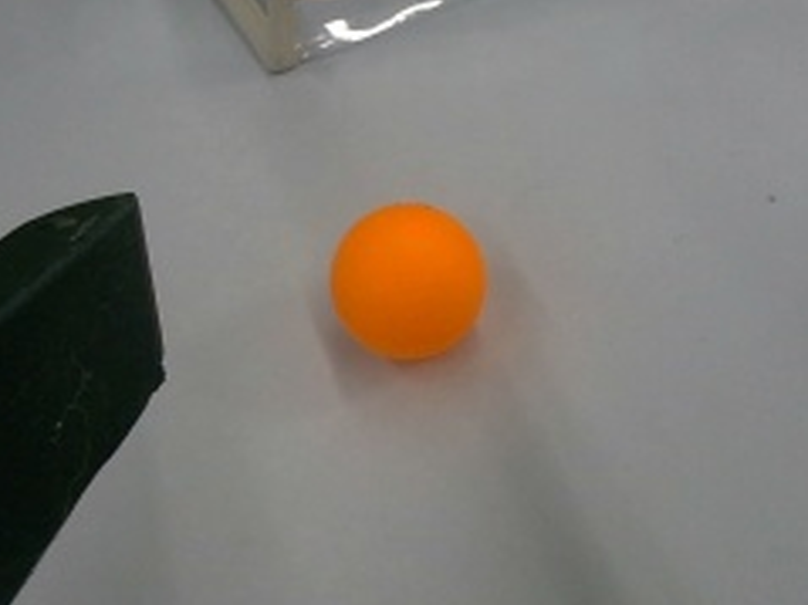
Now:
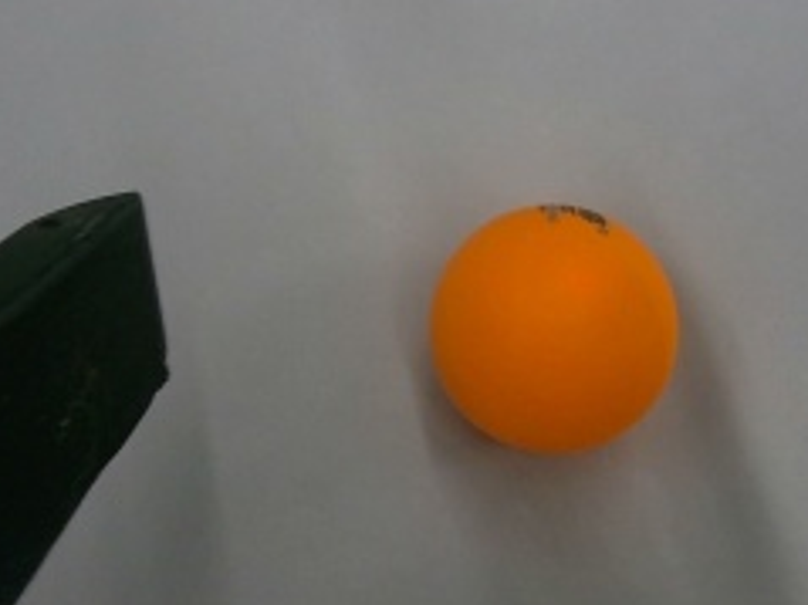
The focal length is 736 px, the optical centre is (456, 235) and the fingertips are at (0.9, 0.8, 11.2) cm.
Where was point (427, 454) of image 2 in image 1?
[339, 397]
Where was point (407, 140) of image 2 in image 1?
[313, 216]
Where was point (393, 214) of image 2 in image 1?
[308, 258]
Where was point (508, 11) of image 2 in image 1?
[377, 139]
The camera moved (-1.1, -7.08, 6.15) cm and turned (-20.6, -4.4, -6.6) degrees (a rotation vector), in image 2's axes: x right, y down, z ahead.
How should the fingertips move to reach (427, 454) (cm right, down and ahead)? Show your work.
Match in image 1: (339, 397)
Lens distortion: small
With the camera's turn undone = (339, 397) rotated by (20.6, 4.4, 6.6) degrees = (396, 118)
Parallax in y = 118 - 454 = -336 px
Pixels from centre = 118 - 235 = -117 px
Depth = (focal length * move down - pixels from centre * move ahead) / parallax = (736 * (-7.08) - (-117) * 6.15) / (-336) = (-5210.88 - (-719.55)) / (-336) = -4491.33 / (-336) = 13.4 cm
Right of the camera = (x - centre x) * depth / focal length = (427 - 456) * 13.4 / 736 = -0.5 cm
Down from the camera = (y - centre y) * depth / focal length = (454 - 235) * 13.4 / 736 = 4.0 cm
From the fingertips = (right, down, depth) - fingertips = (-0.5, 4.0, 13.4) - (0.9, 0.8, 11.2) = (-1.4, 3.2, 2.2) cm
Between the fingers? no
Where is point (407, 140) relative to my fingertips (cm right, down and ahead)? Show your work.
Match in image 1: (313, 216)
Lens distortion: small
With the camera's turn undone = (313, 216) rotated by (20.6, 4.4, 6.6) degrees = (382, -76)
Parallax in y = -76 - 140 = -216 px
Pixels from centre = -76 - 235 = -311 px
Depth = (focal length * move down - pixels from centre * move ahead) / parallax = (736 * (-7.08) - (-311) * 6.15) / (-216) = (-5210.88 - (-1912.65)) / (-216) = -3298.23 / (-216) = 15.3 cm
Right of the camera = (x - centre x) * depth / focal length = (407 - 456) * 15.3 / 736 = -1.0 cm
Down from the camera = (y - centre y) * depth / focal length = (140 - 235) * 15.3 / 736 = -2.0 cm
From the fingertips = (right, down, depth) - fingertips = (-1.0, -2.0, 15.3) - (0.9, 0.8, 11.2) = (-1.9, -2.8, 4.1) cm
Between the fingers? no
